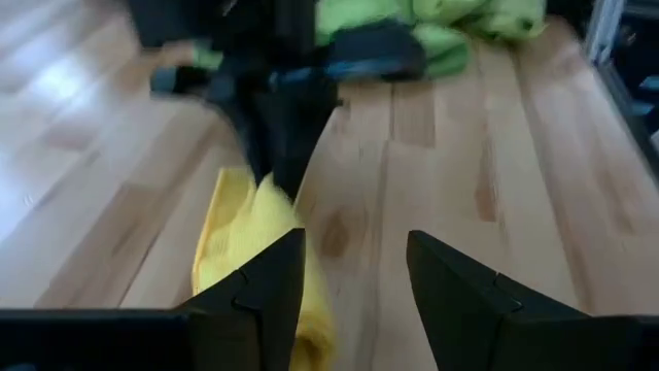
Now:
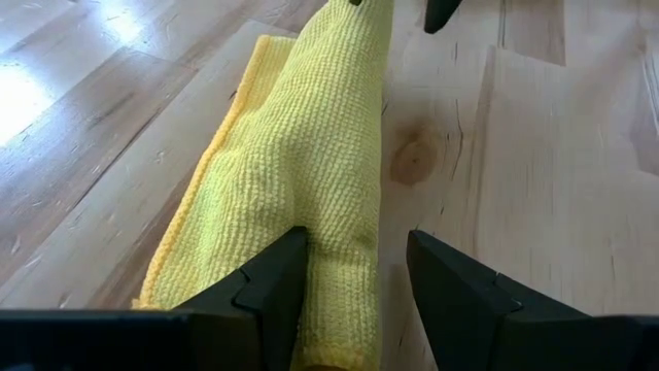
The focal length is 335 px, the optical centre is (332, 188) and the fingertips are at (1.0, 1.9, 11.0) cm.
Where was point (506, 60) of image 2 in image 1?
[395, 150]
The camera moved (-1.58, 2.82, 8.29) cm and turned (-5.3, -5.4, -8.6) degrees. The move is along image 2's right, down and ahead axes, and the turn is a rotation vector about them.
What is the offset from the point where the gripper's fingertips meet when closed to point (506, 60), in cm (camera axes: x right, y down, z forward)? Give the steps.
Same point in image 1: (395, 150)
Lens distortion: small
Corrected for the turn = (395, 150) rotated by (5.3, 5.4, 8.6) degrees = (437, 130)
Parallax in y = 130 − 60 = 70 px
Pixels from centre = 130 − 188 = -58 px
Depth = (focal length × move down − pixels from centre × move ahead) / parallax = (335 × 2.82 − (-58) × 8.29) / 70 = (944.7 − (-480.82)) / 70 = 1425.52 / 70 = 20.4 cm
Right of the camera = (x − centre x) × depth / focal length = (506 − 332) × 20.4 / 335 = 10.6 cm
Down from the camera = (y − centre y) × depth / focal length = (60 − 188) × 20.4 / 335 = -7.8 cm
Offset = (right, down, depth) − fingertips = (10.6, -7.8, 20.4) − (1.0, 1.9, 11.0) = (9.6, -9.7, 9.4) cm
Would the fingertips close on that exact spot? no
